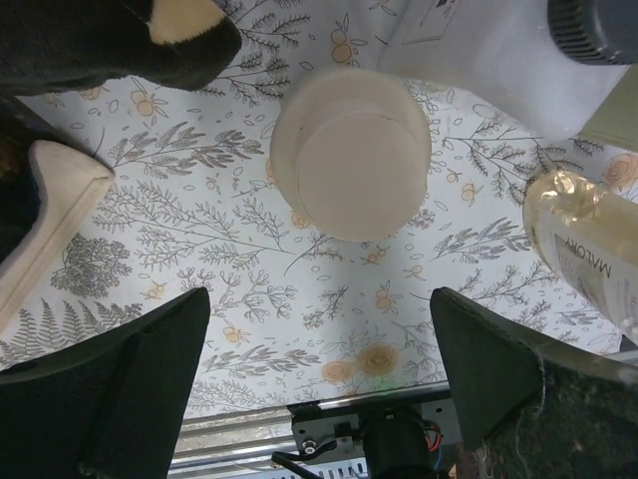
Along the approach axis only, how far from the fingertips to the translucent yellow bottle near column 588, row 244?
A) 4 cm
B) 7 cm
Answer:
B) 7 cm
Which side would I find the translucent yellow bottle near column 588, row 244 on relative to my fingers, left or right?
A) right
B) left
Answer:
A) right
Would the beige-capped bottle near column 351, row 150 remain out ahead of the end effector after it moves 4.5 cm forward?
A) Yes
B) No
Answer:
B) No
Is the beige-capped bottle near column 351, row 150 right of the gripper or left of it?
A) right
B) left
Answer:
A) right
